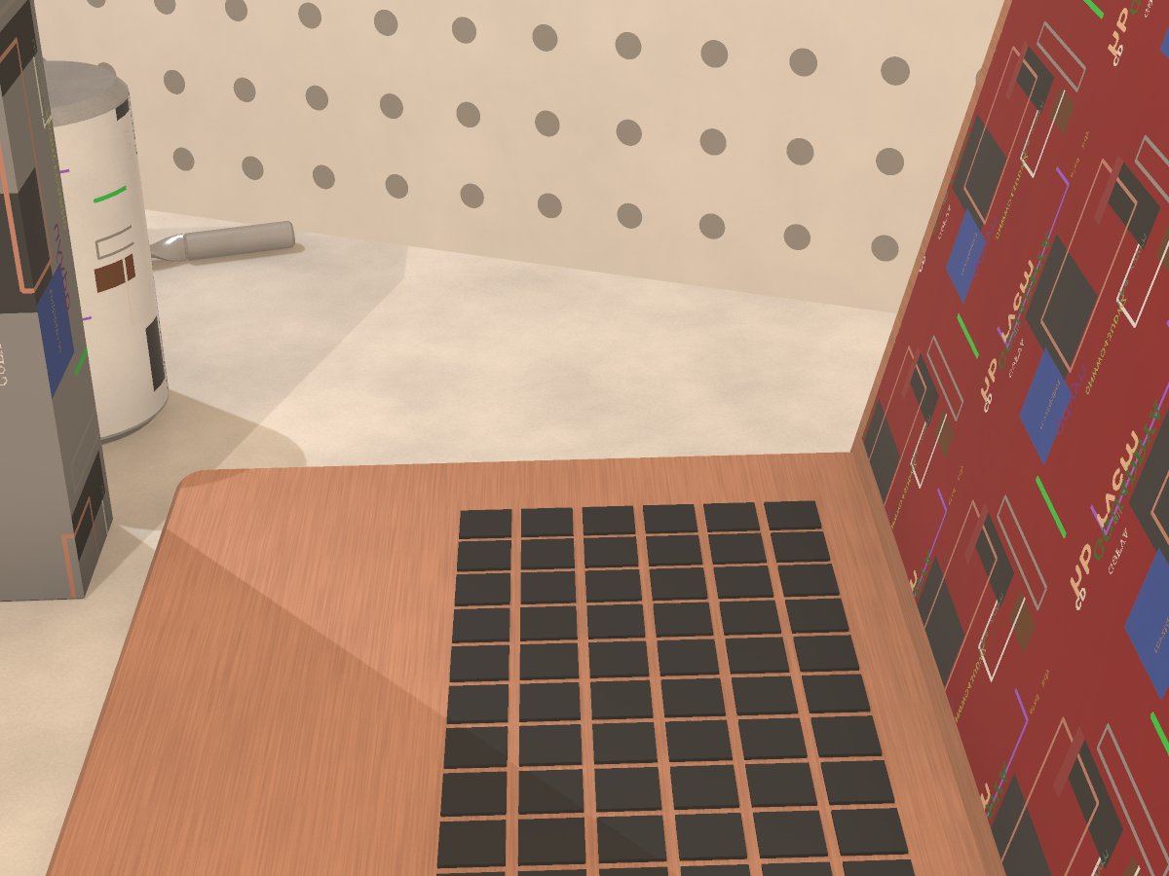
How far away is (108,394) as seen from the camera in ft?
2.17

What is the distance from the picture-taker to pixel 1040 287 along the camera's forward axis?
1.590ft

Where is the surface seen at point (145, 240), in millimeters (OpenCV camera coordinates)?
(-152, -68, 662)

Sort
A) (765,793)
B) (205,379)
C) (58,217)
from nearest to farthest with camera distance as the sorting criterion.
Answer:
(765,793) → (58,217) → (205,379)

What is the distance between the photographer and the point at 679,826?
0.46 metres

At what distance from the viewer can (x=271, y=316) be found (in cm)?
76.6

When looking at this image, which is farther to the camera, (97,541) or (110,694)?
(97,541)

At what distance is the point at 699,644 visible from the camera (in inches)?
20.86

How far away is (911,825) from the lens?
0.46 meters

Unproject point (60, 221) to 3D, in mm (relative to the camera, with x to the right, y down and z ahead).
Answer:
(-155, -64, 567)

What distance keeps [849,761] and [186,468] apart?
0.902 feet

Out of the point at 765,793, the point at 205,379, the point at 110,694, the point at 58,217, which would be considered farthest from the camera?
the point at 205,379

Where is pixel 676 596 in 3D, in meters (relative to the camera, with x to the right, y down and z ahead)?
(0.027, 0.046, 0.552)

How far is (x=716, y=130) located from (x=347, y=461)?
0.46 meters

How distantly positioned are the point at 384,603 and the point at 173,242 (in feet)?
1.04

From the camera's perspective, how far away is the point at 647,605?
21.65 inches

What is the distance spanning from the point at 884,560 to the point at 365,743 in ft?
0.56

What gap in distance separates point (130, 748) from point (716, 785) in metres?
0.15

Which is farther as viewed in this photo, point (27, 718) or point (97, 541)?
point (97, 541)

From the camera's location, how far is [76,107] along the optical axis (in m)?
0.62

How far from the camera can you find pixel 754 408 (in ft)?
2.25

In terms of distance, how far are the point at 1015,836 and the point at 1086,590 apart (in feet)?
0.19
